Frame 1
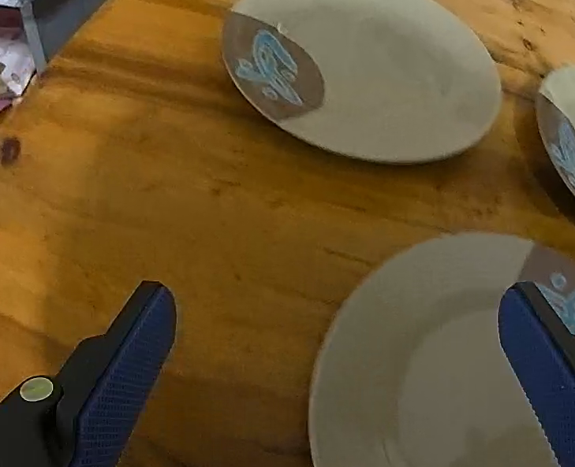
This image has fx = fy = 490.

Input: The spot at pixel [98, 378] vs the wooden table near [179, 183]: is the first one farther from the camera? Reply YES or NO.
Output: NO.
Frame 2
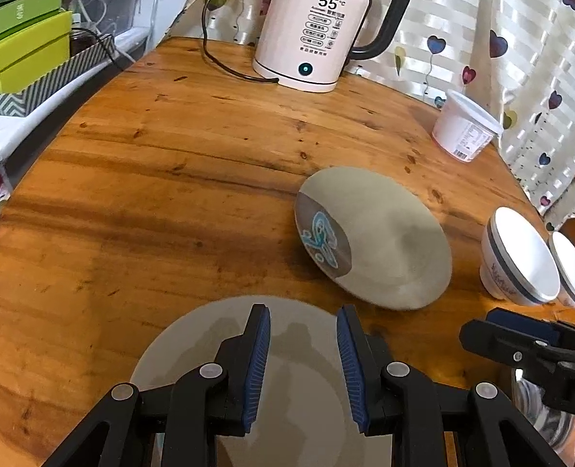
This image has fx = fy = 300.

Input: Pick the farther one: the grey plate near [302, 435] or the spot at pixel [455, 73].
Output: The spot at pixel [455, 73], it's more distant.
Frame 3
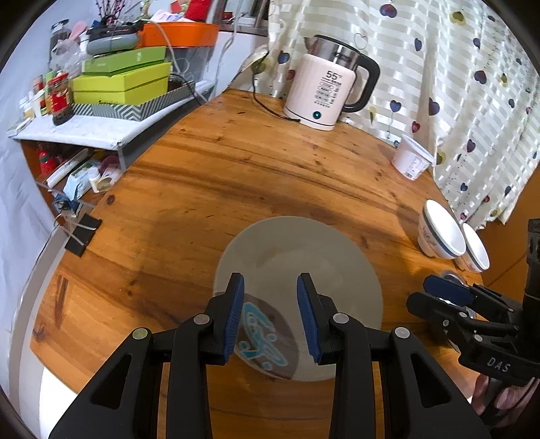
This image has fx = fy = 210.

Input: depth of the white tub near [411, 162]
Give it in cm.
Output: 41.2 cm or so.
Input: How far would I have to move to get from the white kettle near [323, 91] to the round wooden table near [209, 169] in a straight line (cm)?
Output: I'd say 33.1 cm.
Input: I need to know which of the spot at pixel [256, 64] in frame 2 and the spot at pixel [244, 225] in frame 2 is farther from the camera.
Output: I think the spot at pixel [256, 64] in frame 2.
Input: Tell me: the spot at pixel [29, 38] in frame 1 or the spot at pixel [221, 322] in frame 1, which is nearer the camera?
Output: The spot at pixel [221, 322] in frame 1, by the look of it.
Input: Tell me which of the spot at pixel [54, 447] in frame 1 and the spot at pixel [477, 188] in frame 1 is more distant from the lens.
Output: The spot at pixel [477, 188] in frame 1 lies farther out.
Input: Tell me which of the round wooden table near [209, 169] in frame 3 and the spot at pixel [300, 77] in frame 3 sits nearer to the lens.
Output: The round wooden table near [209, 169] in frame 3, by the look of it.
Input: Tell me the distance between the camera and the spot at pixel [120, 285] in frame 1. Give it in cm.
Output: 17.8 cm.
